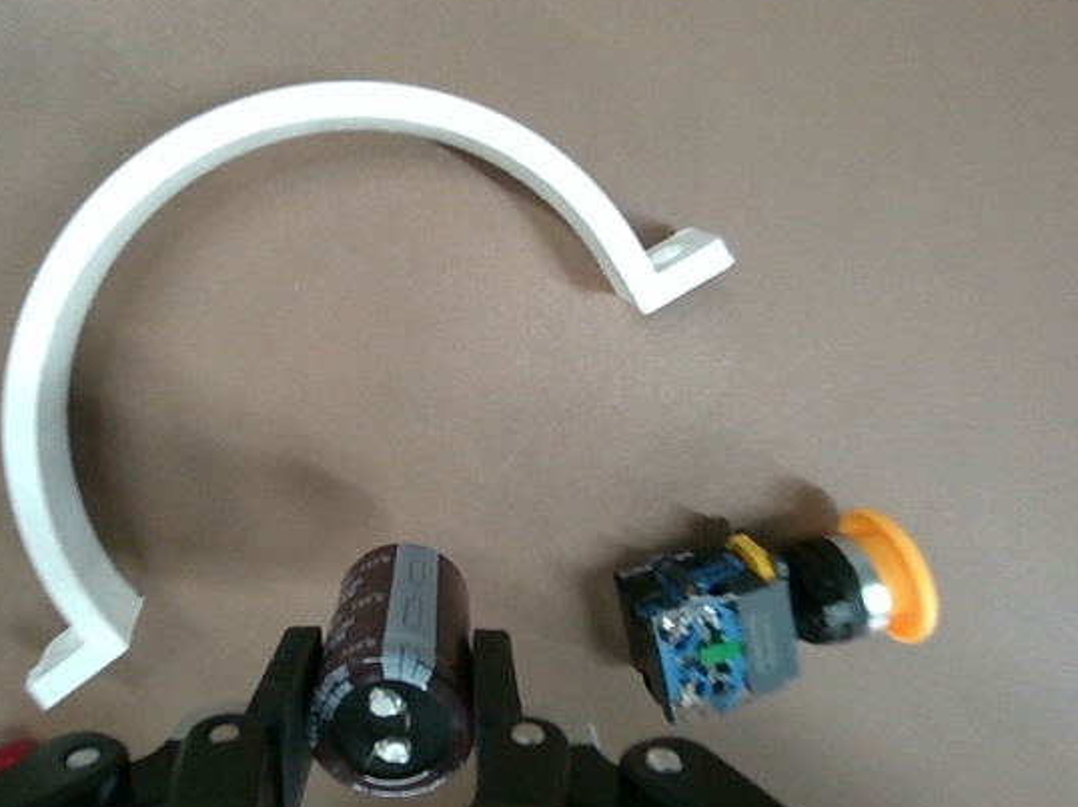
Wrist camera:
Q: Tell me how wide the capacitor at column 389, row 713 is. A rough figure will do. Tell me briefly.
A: 0.03 metres, roughly.
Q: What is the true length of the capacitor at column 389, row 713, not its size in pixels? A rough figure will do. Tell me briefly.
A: Around 0.05 metres, longest side.
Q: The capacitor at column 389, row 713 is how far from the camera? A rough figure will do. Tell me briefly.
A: 0.13 metres, roughly.
